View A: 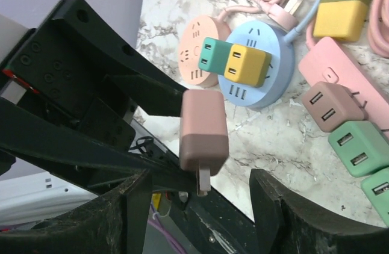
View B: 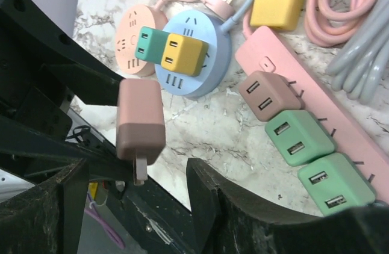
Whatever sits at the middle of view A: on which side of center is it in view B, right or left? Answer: Left
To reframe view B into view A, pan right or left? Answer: Left
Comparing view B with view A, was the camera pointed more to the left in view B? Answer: No
